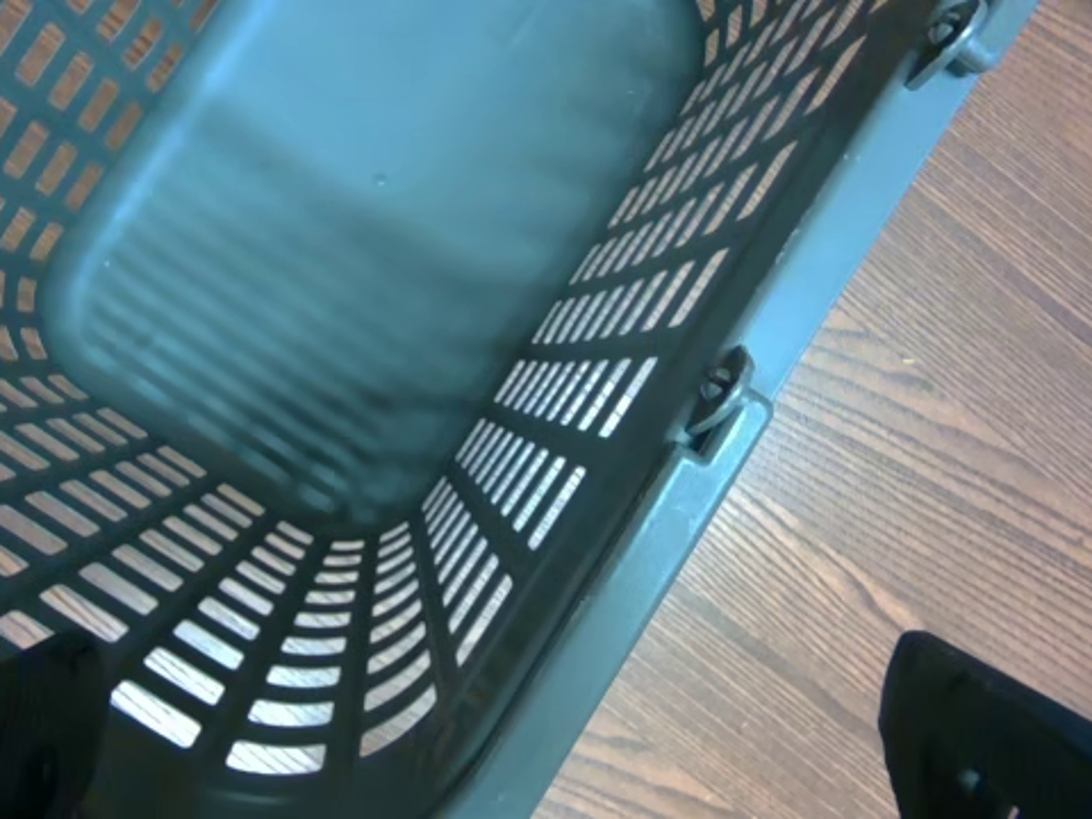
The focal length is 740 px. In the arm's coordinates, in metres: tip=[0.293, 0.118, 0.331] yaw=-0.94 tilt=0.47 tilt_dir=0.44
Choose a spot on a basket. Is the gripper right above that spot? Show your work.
Basket: pixel (255, 385)
Spot straight below the gripper: (426, 472)
Gap right in the picture ≈ -0.094 m
Gap up in the picture ≈ 0.048 m
Picture right, in the arm's axes = (cos(yaw), sin(yaw)) = (cos(-0.94), sin(-0.94)) = (0.590, -0.808)
Picture up, in the arm's axes = (-sin(yaw), cos(yaw)) = (0.808, 0.590)
Move = gap right · picture right + gap up · picture up = -0.094 · (0.590, -0.808) + 0.048 · (0.808, 0.590) = (-0.017, 0.104) m
Target = tip + move = (0.293, 0.118) + (-0.017, 0.104) = (0.276, 0.222) m
Distance to move = √((-0.017)² + 0.104²) = 0.105 m
Lined up (within 0.02 m)? 0.105 ≥ 0.02, so no
